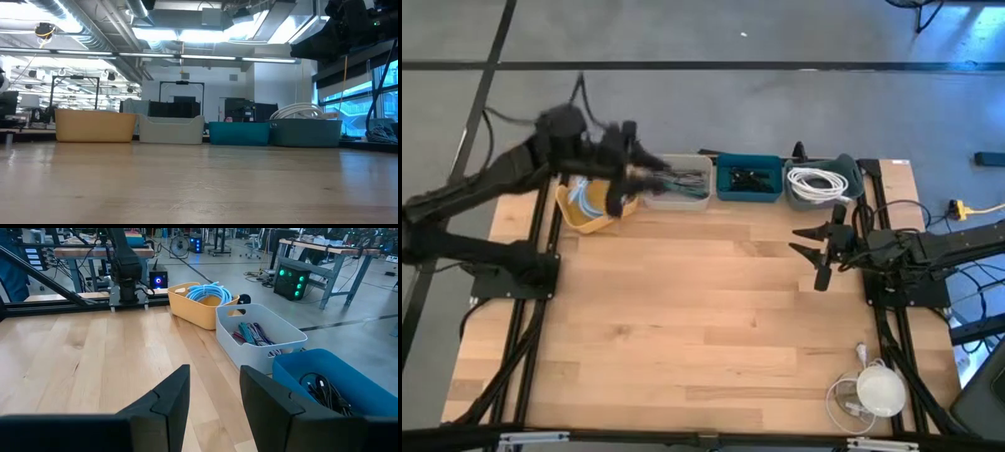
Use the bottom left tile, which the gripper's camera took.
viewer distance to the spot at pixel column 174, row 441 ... 68 millimeters
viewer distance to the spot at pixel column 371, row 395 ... 325 millimeters
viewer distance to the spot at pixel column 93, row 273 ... 2780 millimeters
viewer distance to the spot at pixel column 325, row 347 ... 2102 millimeters
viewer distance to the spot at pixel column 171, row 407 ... 62 millimeters
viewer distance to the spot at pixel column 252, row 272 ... 4633 millimeters
